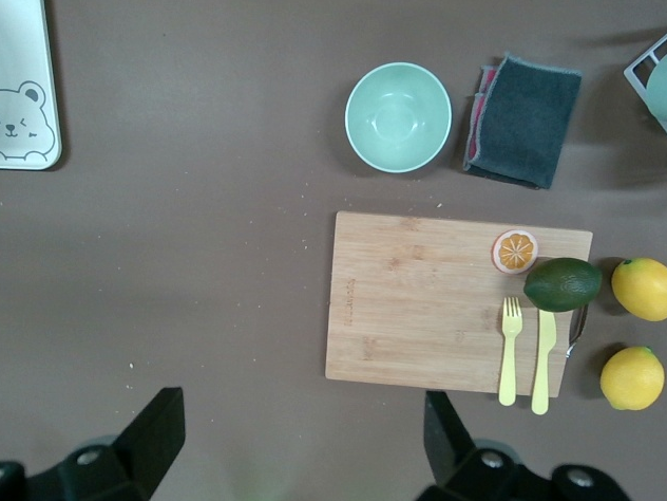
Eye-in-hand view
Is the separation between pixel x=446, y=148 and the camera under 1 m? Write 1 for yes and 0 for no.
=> 1
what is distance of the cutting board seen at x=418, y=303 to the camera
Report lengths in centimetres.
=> 54.6 cm.
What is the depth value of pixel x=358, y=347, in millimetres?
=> 566 mm.
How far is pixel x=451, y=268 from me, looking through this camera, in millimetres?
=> 533 mm.
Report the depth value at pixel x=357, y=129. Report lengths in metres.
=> 0.487 m.
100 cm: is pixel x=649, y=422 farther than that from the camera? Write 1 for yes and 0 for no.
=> 0
